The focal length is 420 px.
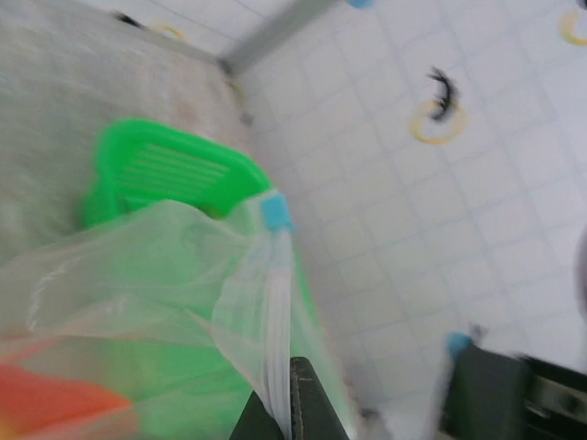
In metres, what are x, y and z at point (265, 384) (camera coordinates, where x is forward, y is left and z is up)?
(0.077, 0.005, -0.031)

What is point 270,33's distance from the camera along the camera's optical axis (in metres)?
0.784

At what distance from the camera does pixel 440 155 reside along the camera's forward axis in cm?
69.5

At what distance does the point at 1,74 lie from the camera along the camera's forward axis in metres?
0.405

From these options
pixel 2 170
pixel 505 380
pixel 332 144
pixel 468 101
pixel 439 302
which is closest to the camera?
pixel 505 380

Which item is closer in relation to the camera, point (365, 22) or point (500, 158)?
point (500, 158)

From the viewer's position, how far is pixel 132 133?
38.5 centimetres

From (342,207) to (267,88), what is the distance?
276mm

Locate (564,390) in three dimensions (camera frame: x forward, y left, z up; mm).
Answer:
(140, -92, -58)

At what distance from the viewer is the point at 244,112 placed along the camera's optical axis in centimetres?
85.3

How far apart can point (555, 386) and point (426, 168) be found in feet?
1.958

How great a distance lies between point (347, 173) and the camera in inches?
30.22

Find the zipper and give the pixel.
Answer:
[280, 331]

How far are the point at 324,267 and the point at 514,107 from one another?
1.354 feet

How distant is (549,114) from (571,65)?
2.73 inches

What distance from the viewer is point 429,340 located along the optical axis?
72.9 cm

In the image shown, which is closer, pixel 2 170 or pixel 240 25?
pixel 2 170

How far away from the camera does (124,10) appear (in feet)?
2.002
